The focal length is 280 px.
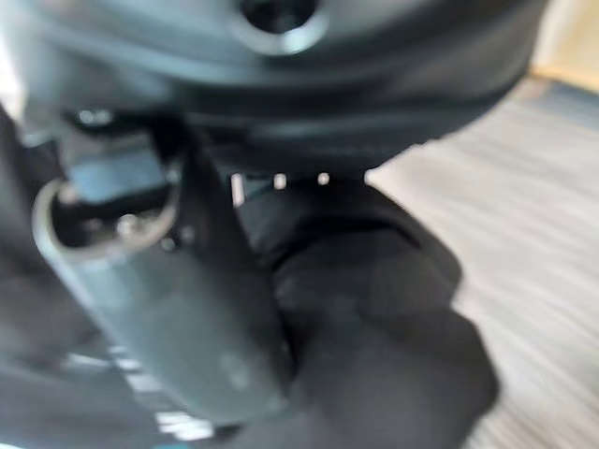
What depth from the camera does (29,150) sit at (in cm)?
14.2

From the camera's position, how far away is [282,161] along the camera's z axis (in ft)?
0.26

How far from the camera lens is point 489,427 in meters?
0.51

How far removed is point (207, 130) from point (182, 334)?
4.6cm

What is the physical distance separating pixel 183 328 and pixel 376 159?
7.5 centimetres

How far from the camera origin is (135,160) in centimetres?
5.1

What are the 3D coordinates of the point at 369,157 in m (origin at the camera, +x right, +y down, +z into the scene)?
(0.022, -0.024, 0.088)

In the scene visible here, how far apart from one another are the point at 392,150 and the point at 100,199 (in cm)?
7.3

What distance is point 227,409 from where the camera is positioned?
8.5 centimetres

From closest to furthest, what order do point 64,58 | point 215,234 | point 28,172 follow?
point 64,58
point 215,234
point 28,172

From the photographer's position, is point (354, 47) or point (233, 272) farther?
point (233, 272)

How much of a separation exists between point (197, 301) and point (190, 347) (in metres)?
0.01

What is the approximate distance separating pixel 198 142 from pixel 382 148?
0.159 feet

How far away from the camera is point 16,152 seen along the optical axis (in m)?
0.14

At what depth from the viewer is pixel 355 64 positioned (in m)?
0.05

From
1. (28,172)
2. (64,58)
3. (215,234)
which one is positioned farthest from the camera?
(28,172)

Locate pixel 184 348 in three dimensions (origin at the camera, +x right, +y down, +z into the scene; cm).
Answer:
(-2.8, 2.8, 6.9)

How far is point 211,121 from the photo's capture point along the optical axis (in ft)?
0.18

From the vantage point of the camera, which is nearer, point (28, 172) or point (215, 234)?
point (215, 234)

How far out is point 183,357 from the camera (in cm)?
7.0

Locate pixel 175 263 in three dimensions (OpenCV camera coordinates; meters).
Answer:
(-0.025, 0.006, 0.057)

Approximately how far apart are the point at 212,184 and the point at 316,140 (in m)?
0.03
